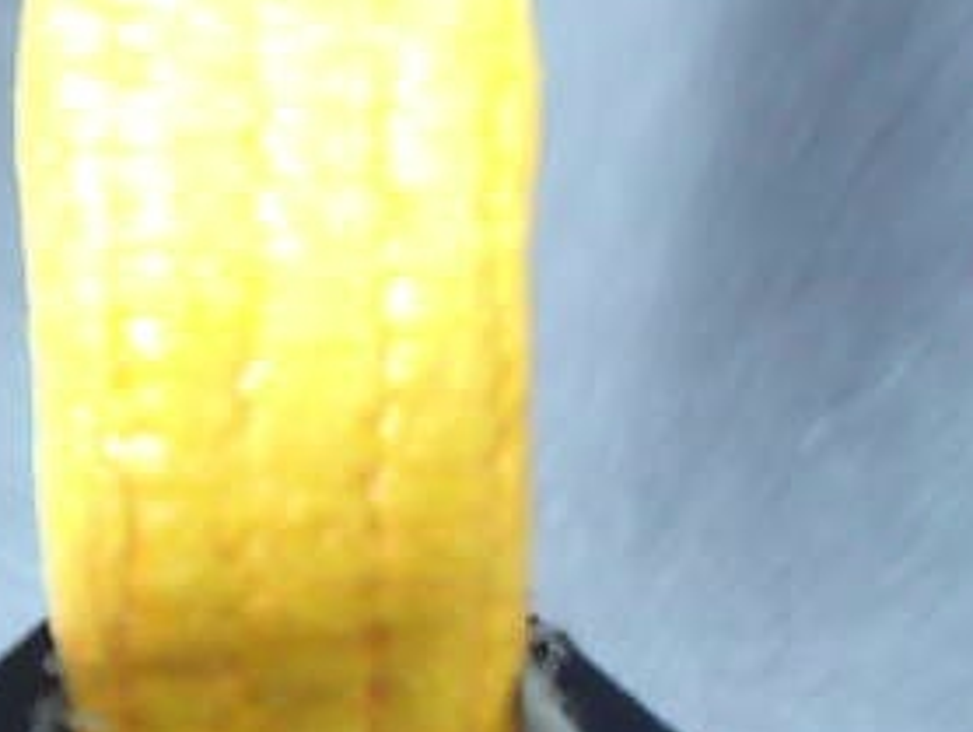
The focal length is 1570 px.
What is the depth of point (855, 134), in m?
0.29
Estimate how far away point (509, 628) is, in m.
0.11
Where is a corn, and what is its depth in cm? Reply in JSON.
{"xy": [274, 134], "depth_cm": 10.3}
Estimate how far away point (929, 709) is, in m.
0.27
